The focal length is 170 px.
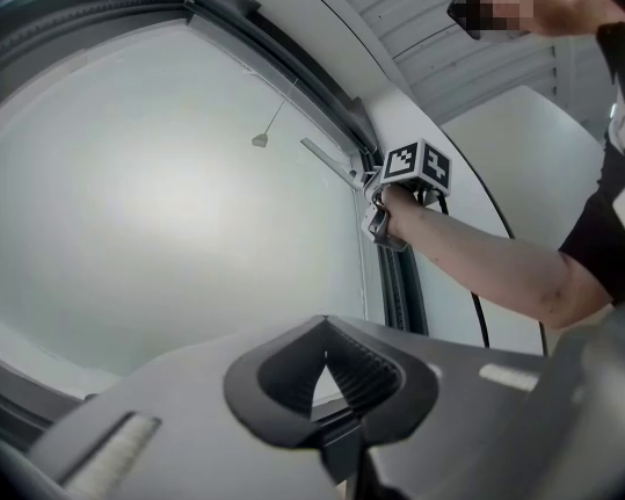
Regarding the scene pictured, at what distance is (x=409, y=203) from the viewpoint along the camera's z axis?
0.23 metres

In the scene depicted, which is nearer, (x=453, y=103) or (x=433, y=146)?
(x=433, y=146)

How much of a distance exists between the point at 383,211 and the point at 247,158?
0.25m

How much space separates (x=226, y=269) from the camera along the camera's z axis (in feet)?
0.67

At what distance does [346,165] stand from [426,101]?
4.517ft

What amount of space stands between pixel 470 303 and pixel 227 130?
1.972 feet

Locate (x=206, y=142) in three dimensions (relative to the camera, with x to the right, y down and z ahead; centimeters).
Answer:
(-16.8, -16.4, 22.4)

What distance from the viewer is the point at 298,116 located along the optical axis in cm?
45.4

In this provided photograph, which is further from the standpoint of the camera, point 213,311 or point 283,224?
point 283,224

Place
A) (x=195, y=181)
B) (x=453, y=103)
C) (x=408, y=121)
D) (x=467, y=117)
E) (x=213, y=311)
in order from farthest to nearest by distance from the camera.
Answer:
(x=453, y=103), (x=408, y=121), (x=467, y=117), (x=195, y=181), (x=213, y=311)

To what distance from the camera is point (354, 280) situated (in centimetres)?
39.5

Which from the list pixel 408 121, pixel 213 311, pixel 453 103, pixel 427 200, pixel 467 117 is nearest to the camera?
pixel 213 311

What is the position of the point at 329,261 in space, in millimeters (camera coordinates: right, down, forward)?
(35, 24, 354)

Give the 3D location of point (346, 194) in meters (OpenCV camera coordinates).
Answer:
(0.101, -0.169, 0.507)

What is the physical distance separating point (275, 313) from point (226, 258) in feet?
0.32

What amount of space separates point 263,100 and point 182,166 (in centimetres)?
32.4

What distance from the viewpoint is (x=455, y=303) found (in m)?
0.32

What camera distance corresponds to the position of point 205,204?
206mm

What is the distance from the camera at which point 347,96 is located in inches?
35.42

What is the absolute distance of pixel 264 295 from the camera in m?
0.23

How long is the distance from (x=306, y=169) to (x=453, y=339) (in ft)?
1.71

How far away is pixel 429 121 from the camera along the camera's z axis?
0.49m

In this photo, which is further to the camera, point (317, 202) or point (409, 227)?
point (317, 202)
